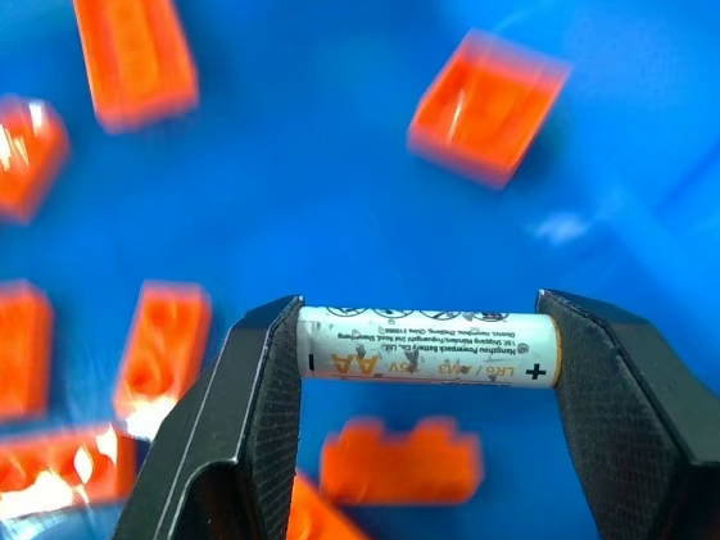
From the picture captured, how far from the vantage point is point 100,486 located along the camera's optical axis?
12.1 cm

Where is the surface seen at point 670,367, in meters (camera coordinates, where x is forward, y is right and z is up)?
(0.069, 0.042, -0.013)

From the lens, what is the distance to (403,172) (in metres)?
0.165

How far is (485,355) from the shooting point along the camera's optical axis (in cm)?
9.5

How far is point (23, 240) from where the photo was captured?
15.9 cm

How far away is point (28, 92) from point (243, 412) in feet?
0.588

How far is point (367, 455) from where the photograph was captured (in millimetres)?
118

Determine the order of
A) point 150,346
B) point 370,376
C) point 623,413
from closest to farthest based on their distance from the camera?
1. point 623,413
2. point 370,376
3. point 150,346

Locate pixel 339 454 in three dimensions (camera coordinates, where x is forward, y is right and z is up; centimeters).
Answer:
(11.9, -0.5, -4.4)

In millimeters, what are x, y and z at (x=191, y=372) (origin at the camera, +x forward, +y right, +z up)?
(135, -45, -28)

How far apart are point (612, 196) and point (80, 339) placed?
0.540 feet

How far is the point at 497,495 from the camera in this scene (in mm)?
119

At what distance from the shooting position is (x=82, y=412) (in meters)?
0.135

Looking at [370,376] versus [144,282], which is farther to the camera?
[144,282]

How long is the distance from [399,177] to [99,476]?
0.393 ft

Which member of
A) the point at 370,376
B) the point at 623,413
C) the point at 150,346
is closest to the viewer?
the point at 623,413

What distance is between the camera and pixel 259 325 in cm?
8.4

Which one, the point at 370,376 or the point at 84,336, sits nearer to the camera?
the point at 370,376

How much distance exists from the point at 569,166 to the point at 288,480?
13.2 centimetres

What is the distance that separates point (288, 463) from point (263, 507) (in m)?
0.012

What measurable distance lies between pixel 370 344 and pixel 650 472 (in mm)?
49

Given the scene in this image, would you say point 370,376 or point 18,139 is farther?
point 18,139

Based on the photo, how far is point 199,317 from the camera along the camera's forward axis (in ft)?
0.462
